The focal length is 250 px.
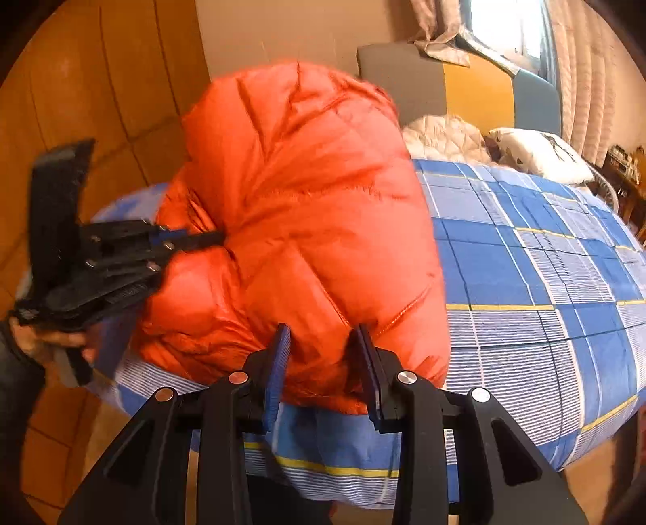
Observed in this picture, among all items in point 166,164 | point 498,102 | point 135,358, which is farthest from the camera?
point 166,164

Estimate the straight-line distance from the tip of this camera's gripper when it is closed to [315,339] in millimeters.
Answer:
10

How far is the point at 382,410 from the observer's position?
6.6cm

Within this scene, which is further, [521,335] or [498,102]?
[498,102]

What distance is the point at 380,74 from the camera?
31.74 inches

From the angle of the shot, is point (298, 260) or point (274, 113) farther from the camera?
point (274, 113)

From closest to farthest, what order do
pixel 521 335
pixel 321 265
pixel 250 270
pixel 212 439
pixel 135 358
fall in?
pixel 212 439
pixel 321 265
pixel 250 270
pixel 521 335
pixel 135 358

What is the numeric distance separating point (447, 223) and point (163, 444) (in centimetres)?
37.2

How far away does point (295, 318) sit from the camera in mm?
127

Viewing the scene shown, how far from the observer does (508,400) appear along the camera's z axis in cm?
15.1

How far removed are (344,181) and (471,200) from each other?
1.060 ft

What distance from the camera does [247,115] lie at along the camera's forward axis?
15.5 centimetres

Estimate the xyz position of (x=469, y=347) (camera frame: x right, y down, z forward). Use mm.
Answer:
(135, 72, 195)

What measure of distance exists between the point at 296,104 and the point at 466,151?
0.899m

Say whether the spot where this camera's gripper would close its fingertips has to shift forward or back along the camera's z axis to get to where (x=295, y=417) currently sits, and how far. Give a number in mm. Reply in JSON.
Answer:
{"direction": "forward", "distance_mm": 46}

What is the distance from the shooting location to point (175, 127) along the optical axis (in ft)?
3.245

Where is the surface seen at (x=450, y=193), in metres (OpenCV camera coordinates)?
(0.218, -0.132, 0.376)

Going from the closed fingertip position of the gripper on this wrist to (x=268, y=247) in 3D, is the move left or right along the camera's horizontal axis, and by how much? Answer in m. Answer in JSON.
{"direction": "left", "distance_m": 0.034}

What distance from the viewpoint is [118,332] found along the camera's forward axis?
0.802 feet

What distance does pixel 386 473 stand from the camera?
0.136 meters

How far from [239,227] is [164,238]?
56mm

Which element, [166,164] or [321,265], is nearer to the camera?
[321,265]

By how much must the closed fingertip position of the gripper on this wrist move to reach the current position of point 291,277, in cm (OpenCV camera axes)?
(-1.8, -3.3, 0.3)

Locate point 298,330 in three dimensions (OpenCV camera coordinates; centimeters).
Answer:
(-1.3, 3.1, 12.5)

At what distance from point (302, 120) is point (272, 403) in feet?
0.578

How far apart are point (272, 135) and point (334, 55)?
1.345 metres

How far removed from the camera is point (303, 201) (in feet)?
0.492
